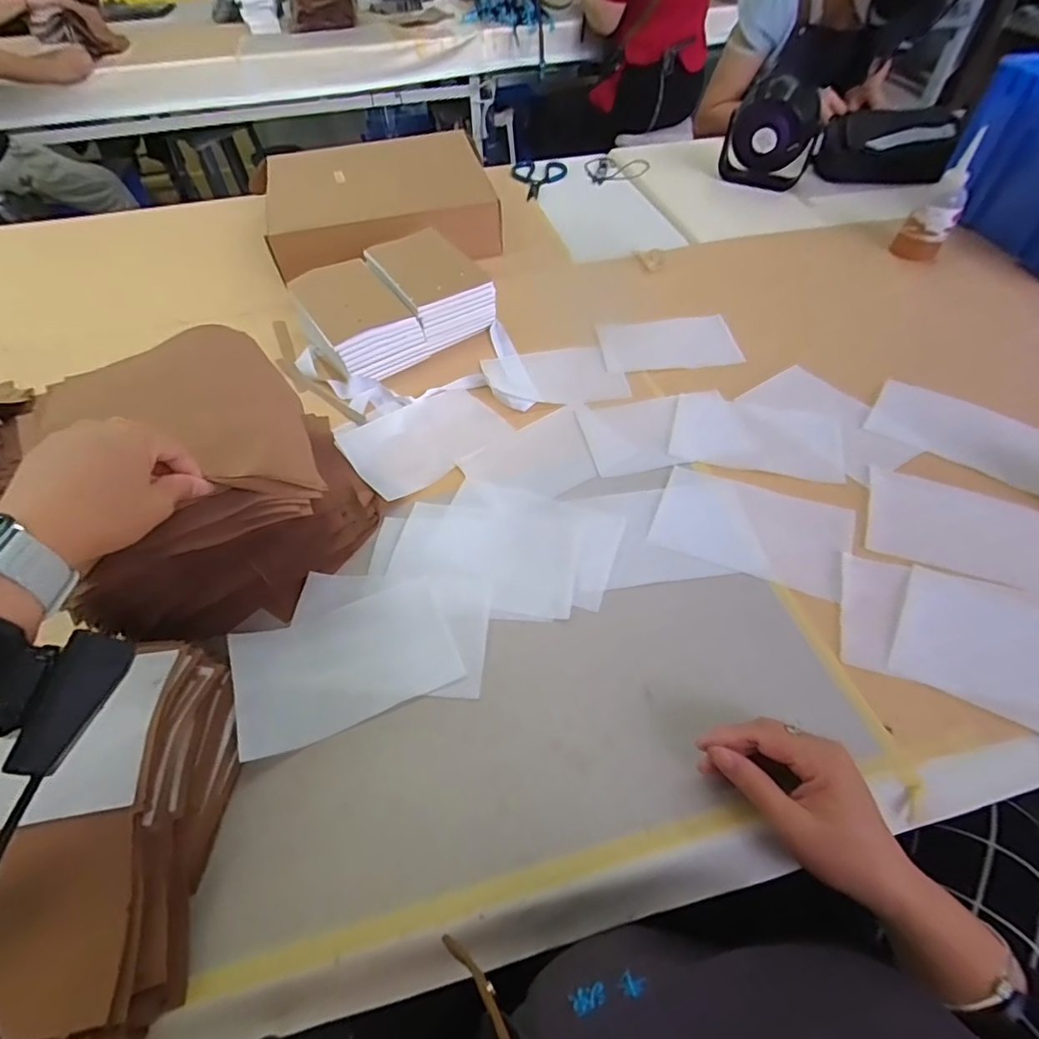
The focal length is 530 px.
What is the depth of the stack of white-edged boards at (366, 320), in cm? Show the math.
Edge pixels: (331, 265), (387, 377)
Real size ≈ 16.6 cm
Size in the image = √((387 - 331)² + (377 - 265)²) = 125 px
Depth = focal length × real size / size in the image = 530 × 16.6 / 125 = 70.4 cm
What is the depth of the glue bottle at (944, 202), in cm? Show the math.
Edge pixels: (986, 126), (902, 259)
Real size ≈ 23.1 cm
Size in the image = √((986 - 902)² + (259 - 126)²) = 157 px
Depth = focal length × real size / size in the image = 530 × 23.1 / 157 = 78.0 cm
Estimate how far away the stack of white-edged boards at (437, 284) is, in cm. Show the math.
Edge pixels: (405, 236), (473, 336)
Real size ≈ 16.9 cm
Size in the image = √((473 - 405)² + (336 - 236)²) = 121 px
Depth = focal length × real size / size in the image = 530 × 16.9 / 121 = 74.0 cm
